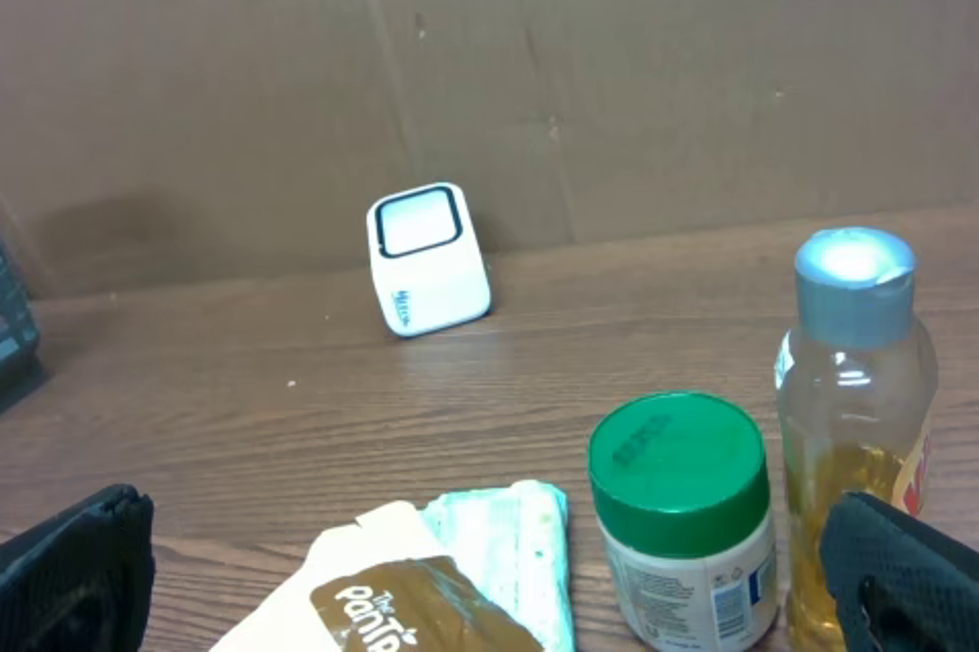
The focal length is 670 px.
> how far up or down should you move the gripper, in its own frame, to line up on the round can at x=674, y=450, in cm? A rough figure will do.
9 down
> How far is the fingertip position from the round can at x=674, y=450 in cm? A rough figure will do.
16
